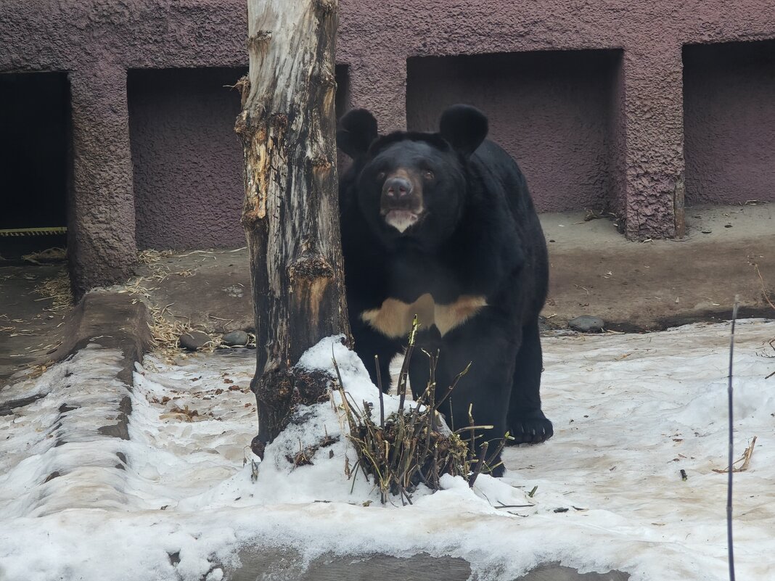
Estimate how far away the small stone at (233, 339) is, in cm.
1394.5
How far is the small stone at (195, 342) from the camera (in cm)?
1371.1
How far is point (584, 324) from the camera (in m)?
14.344
